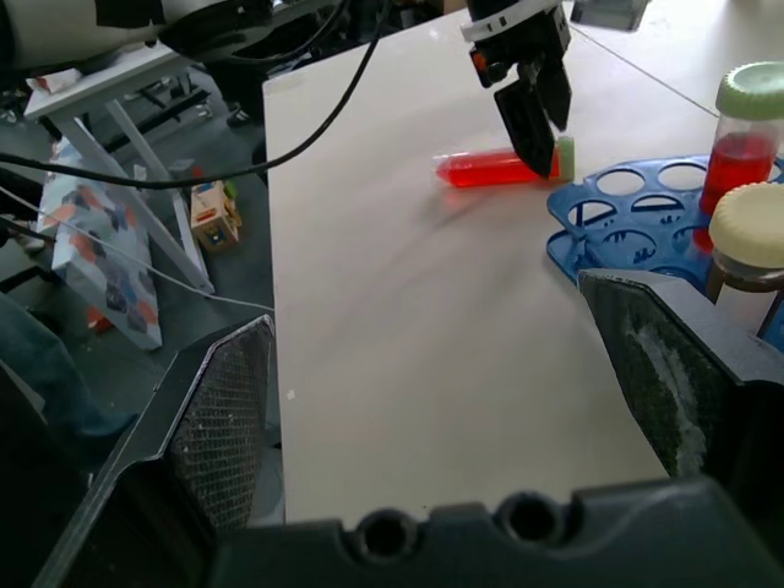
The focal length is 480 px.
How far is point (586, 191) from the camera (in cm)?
30.5
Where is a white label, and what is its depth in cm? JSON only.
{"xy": [747, 309], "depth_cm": 19.1}
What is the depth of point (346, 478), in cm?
26.2
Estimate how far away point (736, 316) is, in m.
0.20
